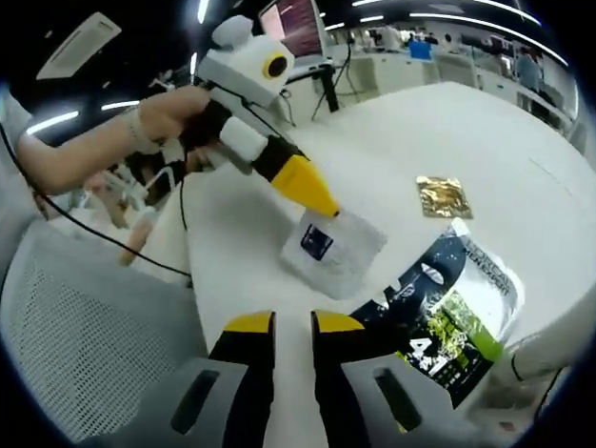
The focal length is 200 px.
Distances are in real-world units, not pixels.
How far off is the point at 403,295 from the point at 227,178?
0.34 metres

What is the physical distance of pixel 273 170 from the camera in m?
0.13

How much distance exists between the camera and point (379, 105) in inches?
16.81

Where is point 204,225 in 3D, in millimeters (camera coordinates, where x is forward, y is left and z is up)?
(275, 138, -2)

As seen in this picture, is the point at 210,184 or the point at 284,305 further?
the point at 210,184

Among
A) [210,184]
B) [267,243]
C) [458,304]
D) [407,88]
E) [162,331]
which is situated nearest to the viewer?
[458,304]

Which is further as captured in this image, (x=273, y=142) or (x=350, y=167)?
(x=350, y=167)

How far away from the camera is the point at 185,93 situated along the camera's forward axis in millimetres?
135

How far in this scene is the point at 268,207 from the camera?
0.848 feet

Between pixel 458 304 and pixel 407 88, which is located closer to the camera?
pixel 458 304

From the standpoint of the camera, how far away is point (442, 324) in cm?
10.7

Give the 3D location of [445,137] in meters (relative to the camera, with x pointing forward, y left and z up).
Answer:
(0.265, -0.262, 0.152)

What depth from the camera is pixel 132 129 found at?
0.449 feet

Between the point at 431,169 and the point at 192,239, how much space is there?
34.6cm

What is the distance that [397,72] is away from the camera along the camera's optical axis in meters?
1.75

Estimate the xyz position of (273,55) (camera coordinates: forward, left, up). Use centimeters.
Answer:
(12.4, 1.9, 14.0)

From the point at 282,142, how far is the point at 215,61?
0.315 feet

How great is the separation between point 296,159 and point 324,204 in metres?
0.04

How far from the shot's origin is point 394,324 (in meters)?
0.12

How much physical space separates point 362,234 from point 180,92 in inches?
7.86

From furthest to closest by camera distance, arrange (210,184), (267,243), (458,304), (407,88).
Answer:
(407,88) → (210,184) → (267,243) → (458,304)

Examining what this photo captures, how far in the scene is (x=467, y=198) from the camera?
0.570ft

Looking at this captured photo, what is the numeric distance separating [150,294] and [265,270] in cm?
12.4
